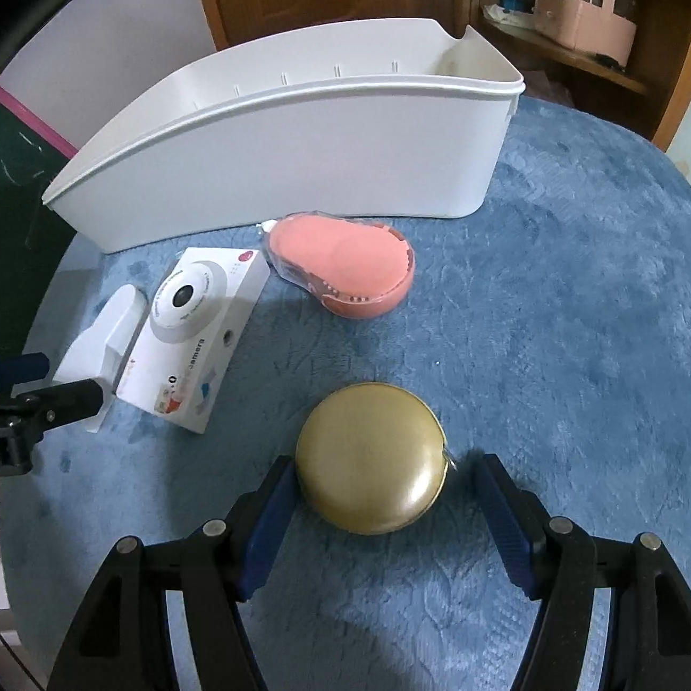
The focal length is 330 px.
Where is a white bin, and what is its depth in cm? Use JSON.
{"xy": [288, 159], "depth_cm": 12.1}
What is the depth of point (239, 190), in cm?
13.8
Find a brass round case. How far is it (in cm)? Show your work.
Location: (372, 456)
Edges: (317, 513), (426, 404)
Size in pixels = √((426 − 317)² + (513 − 404)²) = 154 px
Real size ≈ 5.3 cm
Depth = focal length × real size ÷ size in pixels = 330 × 5.3 ÷ 154 = 11.4 cm
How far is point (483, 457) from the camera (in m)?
0.110
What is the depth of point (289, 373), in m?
0.132
